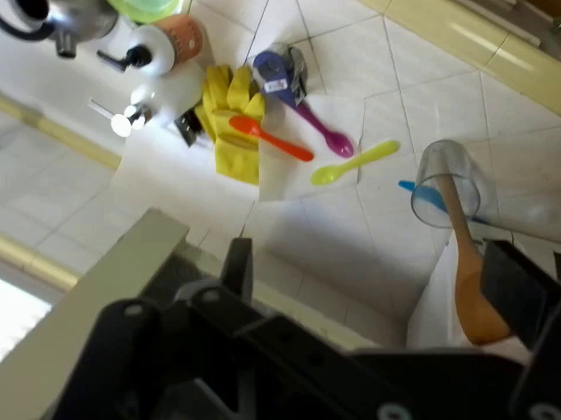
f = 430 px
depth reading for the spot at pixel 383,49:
600 mm
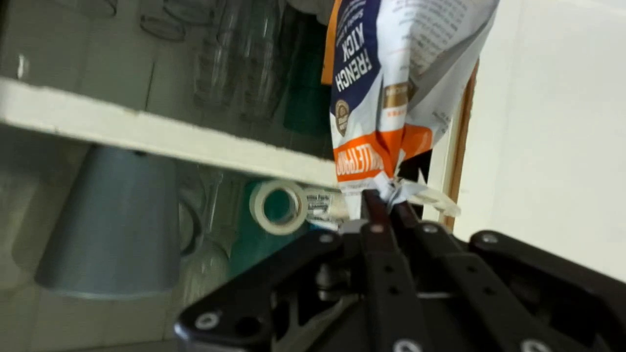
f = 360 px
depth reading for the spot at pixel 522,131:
399 mm
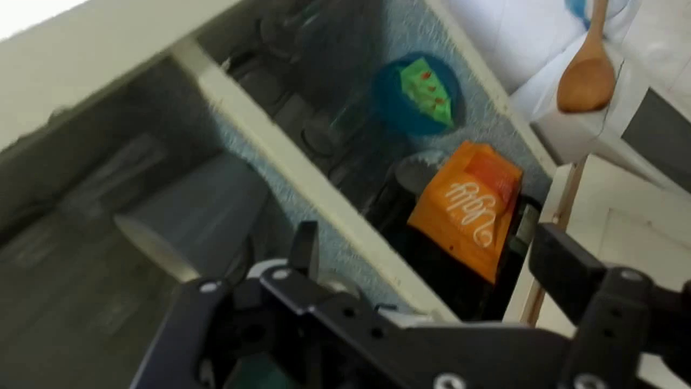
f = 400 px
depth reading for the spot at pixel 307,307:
95 mm
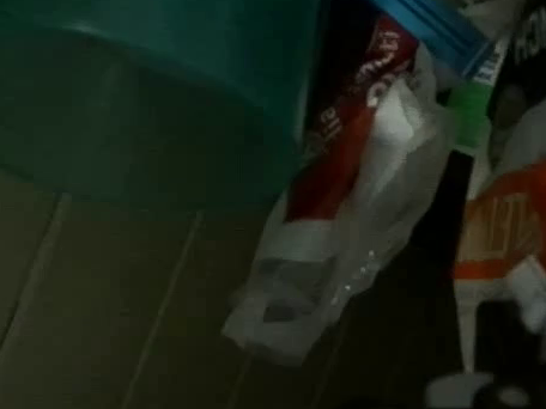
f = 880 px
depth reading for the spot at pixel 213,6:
173 mm
